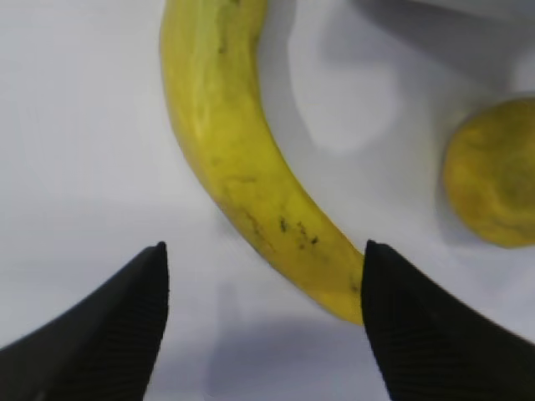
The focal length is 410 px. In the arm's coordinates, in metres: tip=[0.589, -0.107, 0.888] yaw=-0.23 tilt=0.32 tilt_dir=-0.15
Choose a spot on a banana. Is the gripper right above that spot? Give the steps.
Banana: at (243, 167)
Spot straight below the gripper: (229, 212)
Error right in the picture ≈ 0.006 m
Error up in the picture ≈ 0.018 m
Picture right, in the arm's axes = (cos(yaw), sin(yaw)) = (cos(-0.23), sin(-0.23)) = (0.974, -0.228)
Picture up, in the arm's axes = (-sin(yaw), cos(yaw)) = (0.228, 0.974)
Move = error right × picture right + error up × picture up = 0.006 × (0.974, -0.228) + 0.018 × (0.228, 0.974) = (0.010, 0.016) m
Goal = tip + move = (0.589, -0.107) + (0.010, 0.016) = (0.599, -0.091) m
Length of the move = √(0.010² + 0.016²) = 0.019 m
Lined up (within 0.02 m)? 0.019 < 0.02, so yes
